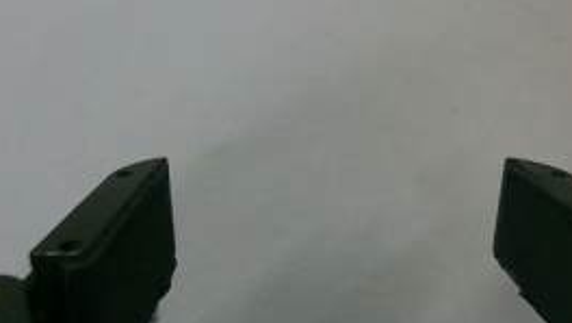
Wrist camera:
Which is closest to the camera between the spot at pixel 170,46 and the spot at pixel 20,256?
The spot at pixel 20,256, it seems.

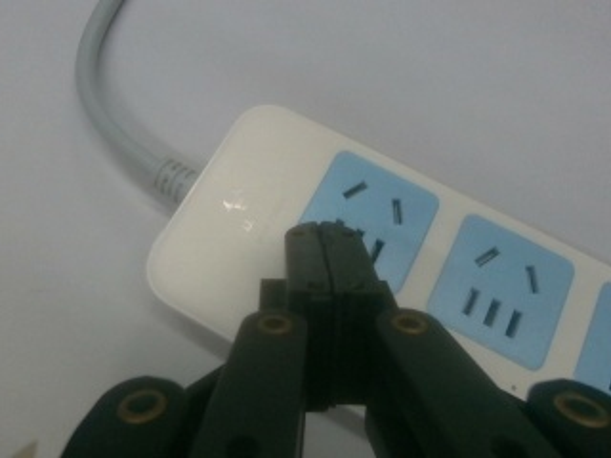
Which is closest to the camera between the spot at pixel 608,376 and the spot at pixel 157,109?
The spot at pixel 608,376, it seems.

